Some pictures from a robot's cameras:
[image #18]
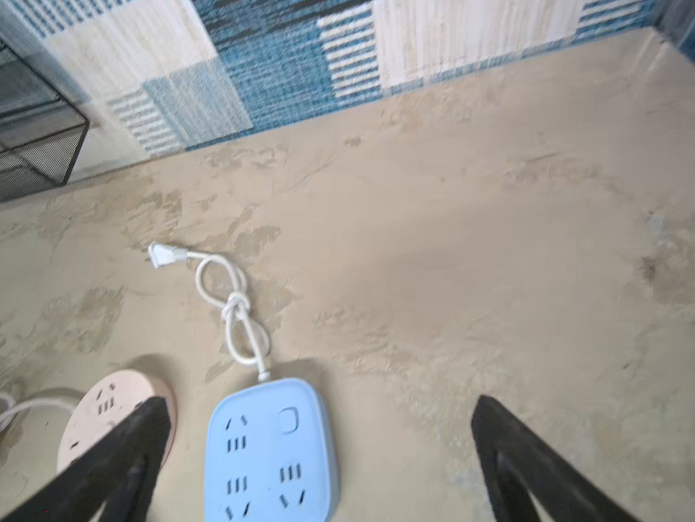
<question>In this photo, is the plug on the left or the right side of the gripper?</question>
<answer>left</answer>
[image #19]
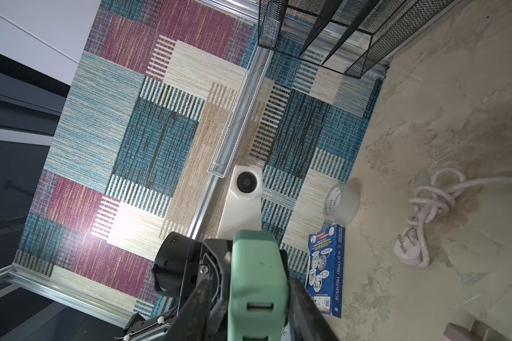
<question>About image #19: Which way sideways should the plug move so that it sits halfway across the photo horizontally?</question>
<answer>left</answer>
